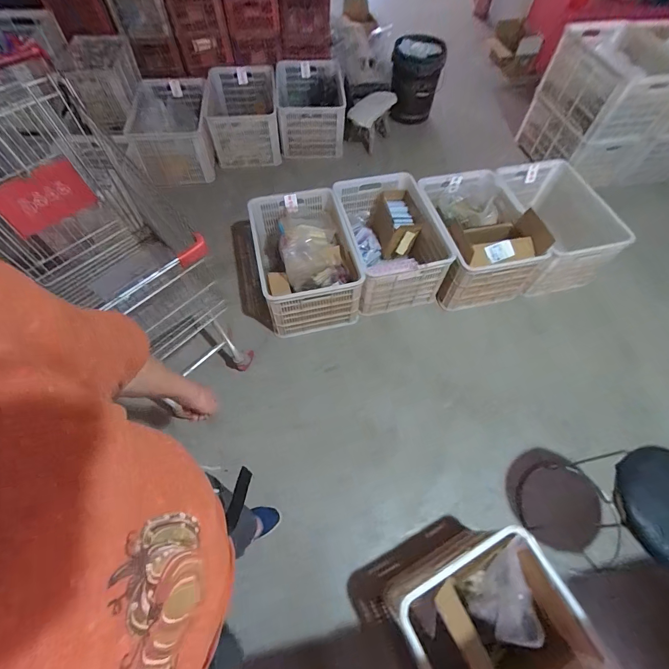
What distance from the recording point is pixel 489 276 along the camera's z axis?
1467 mm

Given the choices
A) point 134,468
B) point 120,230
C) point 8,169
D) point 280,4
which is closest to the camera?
point 134,468

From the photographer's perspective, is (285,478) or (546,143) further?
(546,143)

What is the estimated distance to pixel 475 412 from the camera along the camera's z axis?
149.3 centimetres

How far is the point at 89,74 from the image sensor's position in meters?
1.469

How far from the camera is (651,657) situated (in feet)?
3.334

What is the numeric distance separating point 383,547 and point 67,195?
1.522 m

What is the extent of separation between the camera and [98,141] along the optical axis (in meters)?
1.134

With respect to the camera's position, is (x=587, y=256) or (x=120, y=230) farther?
(x=587, y=256)

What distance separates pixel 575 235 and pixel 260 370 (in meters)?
1.613

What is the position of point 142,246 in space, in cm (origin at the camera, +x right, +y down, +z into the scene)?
(-70.3, -32.2, 126.2)

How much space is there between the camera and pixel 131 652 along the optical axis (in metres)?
0.220

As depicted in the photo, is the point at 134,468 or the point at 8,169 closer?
the point at 134,468

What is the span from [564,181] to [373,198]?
100.7 cm

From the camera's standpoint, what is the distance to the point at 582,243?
5.388 feet

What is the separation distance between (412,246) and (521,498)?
113.2 cm

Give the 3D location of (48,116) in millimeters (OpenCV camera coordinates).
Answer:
(-871, -662, 1043)

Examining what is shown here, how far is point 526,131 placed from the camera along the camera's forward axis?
7.007ft

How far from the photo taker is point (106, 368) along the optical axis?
28.2 cm

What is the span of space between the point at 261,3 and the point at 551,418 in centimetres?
205.6

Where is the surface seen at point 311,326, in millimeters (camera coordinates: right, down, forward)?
(-102, -35, 1548)

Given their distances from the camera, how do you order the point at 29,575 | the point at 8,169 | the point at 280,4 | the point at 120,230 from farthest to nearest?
1. the point at 280,4
2. the point at 120,230
3. the point at 8,169
4. the point at 29,575

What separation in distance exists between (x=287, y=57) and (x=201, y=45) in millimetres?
396
